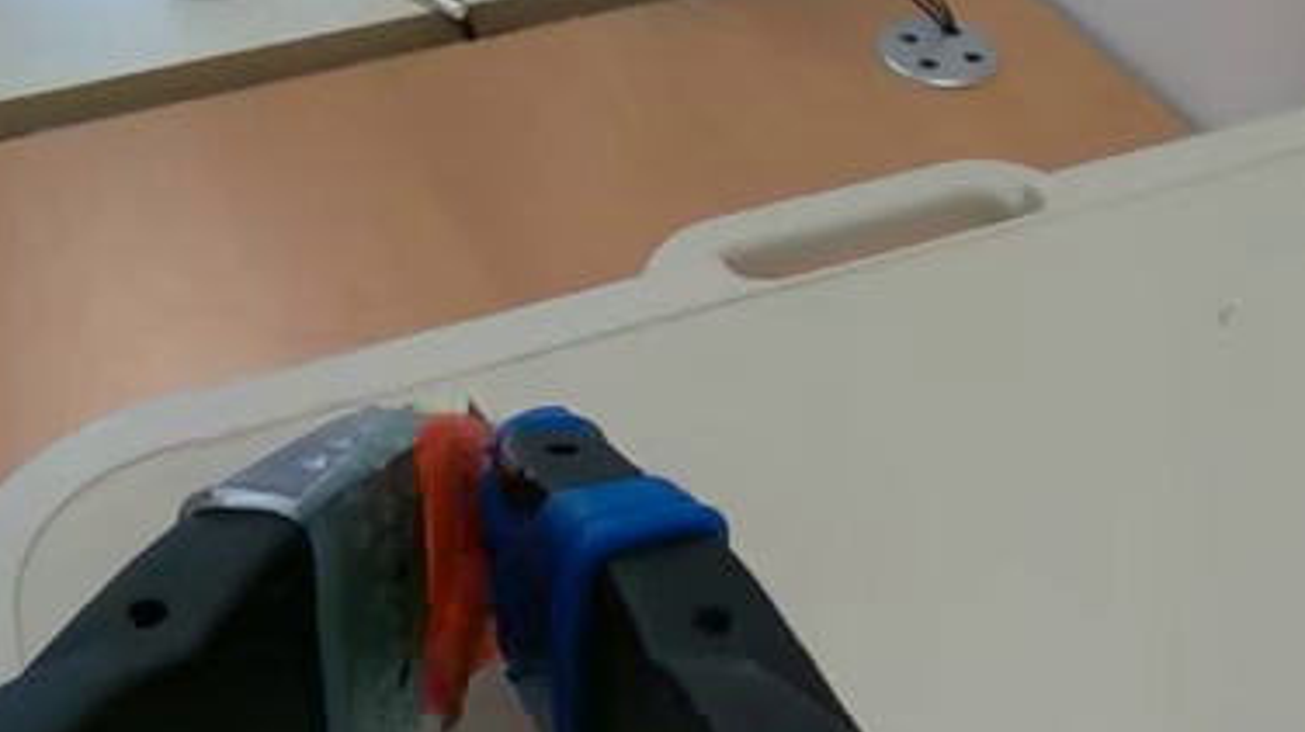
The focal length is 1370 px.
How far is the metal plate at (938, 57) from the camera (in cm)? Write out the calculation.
True size ≈ 7.2 cm
Edges: (883, 41), (999, 66)
Size in the image = √((999 − 883)² + (66 − 41)²) = 119 px
Distance from the camera = focal length × true size ÷ size in the image = 1370 × 7.2 ÷ 119 = 82.9 cm
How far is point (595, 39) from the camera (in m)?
0.852
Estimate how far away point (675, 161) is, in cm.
77.3
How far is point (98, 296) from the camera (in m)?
0.697
